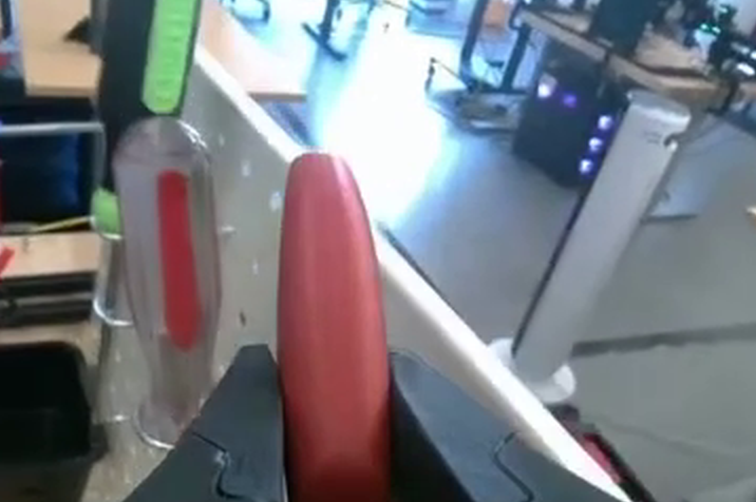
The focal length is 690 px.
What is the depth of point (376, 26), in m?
4.586
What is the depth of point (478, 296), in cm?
247.3
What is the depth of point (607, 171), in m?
1.813
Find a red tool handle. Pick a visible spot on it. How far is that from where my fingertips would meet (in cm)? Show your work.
Where the fingertips would meet: pixel (364, 384), depth ≈ 10.9 cm
Red tool handle: pixel (332, 323), depth ≈ 9.4 cm
Forward = object depth - fingertip depth = 9.4 - 10.9 = -1.5 cm
Right of the fingertips ≈ -0.6 cm
Down from the fingertips ≈ -1.1 cm
Straight-line distance = sqrt(forward^2 + right^2 + down^2) = sqrt((-1.5)^2 + (-0.6)^2 + (-1.1)^2) = 2.0 cm
